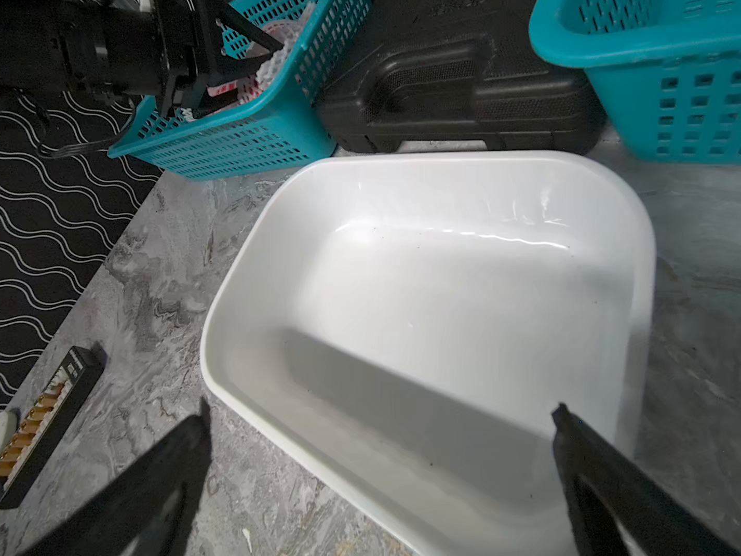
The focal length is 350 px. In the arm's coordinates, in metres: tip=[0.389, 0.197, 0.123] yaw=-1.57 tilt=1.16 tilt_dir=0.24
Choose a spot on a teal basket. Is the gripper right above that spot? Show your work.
Teal basket: pixel (730, 37)
Going straight down, the gripper lands at: (492, 474)
Gap right in the image ≈ 0.118 m
Gap up in the image ≈ 0.095 m
Image right, in the arm's axes = (cos(yaw), sin(yaw)) = (cos(-1.57), sin(-1.57)) = (0.001, -1.000)
Image up, in the arm's axes = (-sin(yaw), cos(yaw)) = (1.000, 0.001)
Move = gap right × image right + gap up × image up = 0.118 × (0.001, -1.000) + 0.095 × (1.000, 0.001) = (0.095, -0.118) m
Goal = tip + move = (0.389, 0.197) + (0.095, -0.118) = (0.484, 0.079) m
Length of the move = √(0.095² + (-0.118)²) = 0.151 m
Lined up (within 0.02 m)? 0.151 ≥ 0.02, so no
